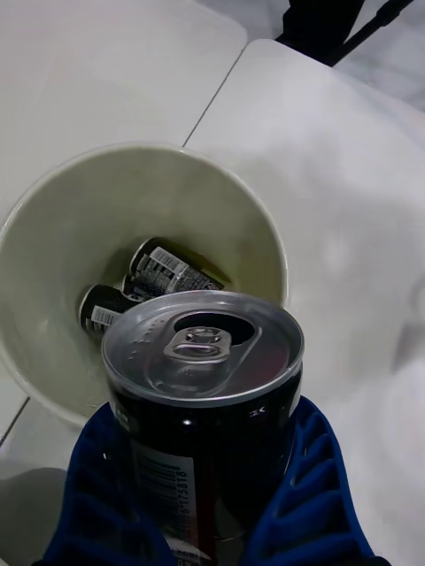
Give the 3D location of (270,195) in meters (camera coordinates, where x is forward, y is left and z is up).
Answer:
(0.515, -0.088, 0.133)

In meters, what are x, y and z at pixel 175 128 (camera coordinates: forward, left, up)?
(0.527, 0.054, 0.238)

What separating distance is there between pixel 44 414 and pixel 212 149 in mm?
428

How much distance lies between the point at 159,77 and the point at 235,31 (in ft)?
0.528

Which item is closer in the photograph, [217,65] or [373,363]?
[373,363]

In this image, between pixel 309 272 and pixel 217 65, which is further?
pixel 217 65

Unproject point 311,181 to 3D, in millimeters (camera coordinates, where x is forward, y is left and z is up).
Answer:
(526, -151, 156)

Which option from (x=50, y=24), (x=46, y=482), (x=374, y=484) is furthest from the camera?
(x=50, y=24)

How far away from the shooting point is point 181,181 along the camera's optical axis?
30.1cm

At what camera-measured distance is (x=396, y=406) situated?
459mm

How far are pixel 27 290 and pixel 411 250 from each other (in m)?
0.506

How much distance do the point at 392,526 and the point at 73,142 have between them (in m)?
0.667

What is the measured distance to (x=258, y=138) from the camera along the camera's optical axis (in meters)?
0.536

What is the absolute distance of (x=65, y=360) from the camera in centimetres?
30.6

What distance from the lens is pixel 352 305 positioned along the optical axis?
486 mm

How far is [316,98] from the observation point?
0.563 metres

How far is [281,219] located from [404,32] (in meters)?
1.435

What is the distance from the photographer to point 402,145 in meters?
0.555

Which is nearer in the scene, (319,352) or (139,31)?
(319,352)

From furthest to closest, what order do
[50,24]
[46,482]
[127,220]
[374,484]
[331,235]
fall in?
[50,24], [331,235], [374,484], [46,482], [127,220]

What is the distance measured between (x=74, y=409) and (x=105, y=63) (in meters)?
0.538

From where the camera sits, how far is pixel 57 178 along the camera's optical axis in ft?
0.855

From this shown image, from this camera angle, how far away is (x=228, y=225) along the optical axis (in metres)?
0.308
